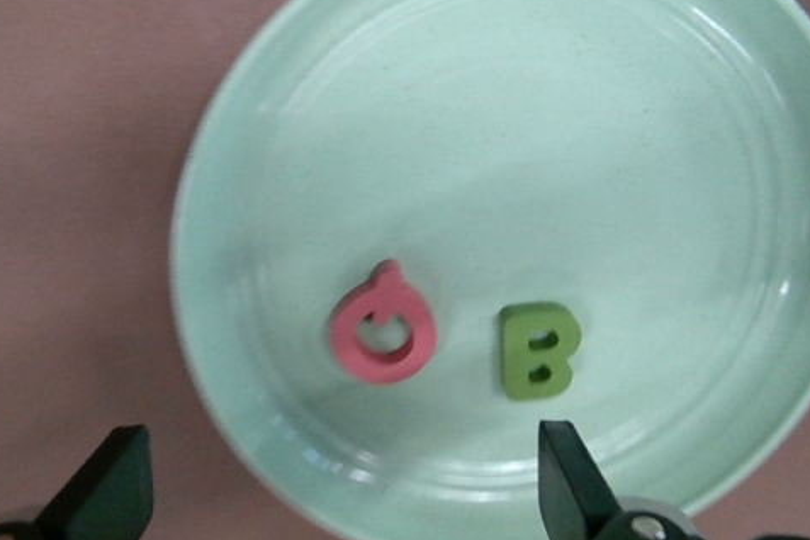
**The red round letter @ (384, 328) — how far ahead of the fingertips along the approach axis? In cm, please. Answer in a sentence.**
The red round letter @ (384, 328) lies ahead of the gripper tips, along the gripper axis, by 4.5cm.

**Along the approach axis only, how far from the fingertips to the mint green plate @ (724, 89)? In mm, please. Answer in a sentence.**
Along the gripper's pointing direction, the mint green plate @ (724, 89) lies ahead of the fingertips by 39mm.

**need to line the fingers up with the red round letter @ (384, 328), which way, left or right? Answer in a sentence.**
Compared with the jaws, the red round letter @ (384, 328) is off to the right.

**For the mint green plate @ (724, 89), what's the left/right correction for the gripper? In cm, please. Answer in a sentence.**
The side offset from the fingertips to the mint green plate @ (724, 89) works out to 11.1cm right.

